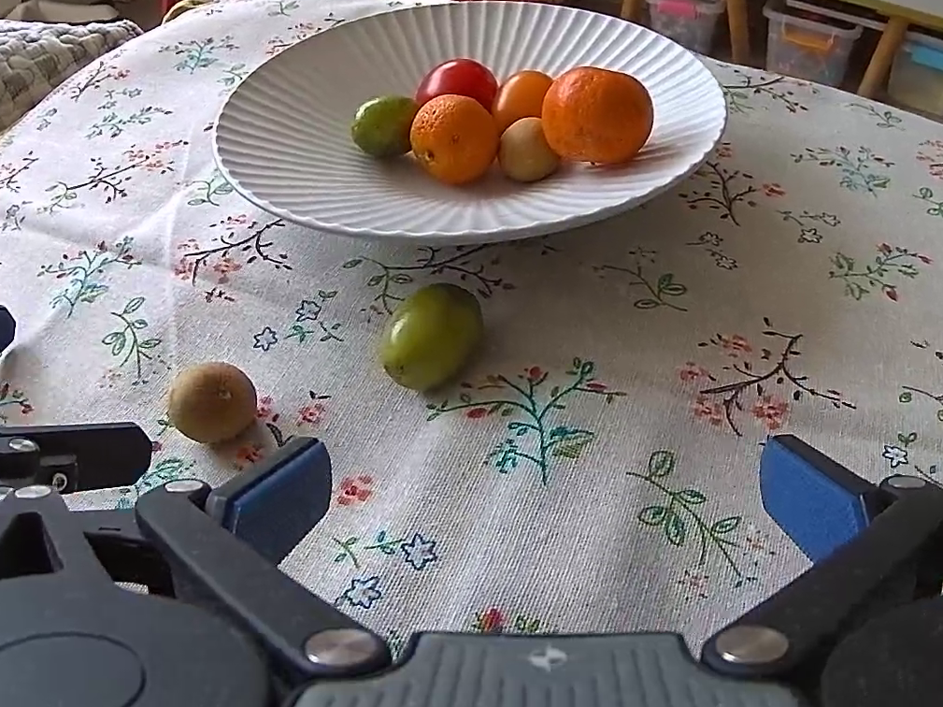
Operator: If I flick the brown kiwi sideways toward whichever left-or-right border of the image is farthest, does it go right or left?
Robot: right
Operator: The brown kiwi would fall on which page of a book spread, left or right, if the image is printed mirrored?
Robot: right
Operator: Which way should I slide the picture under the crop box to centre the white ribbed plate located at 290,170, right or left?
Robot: right
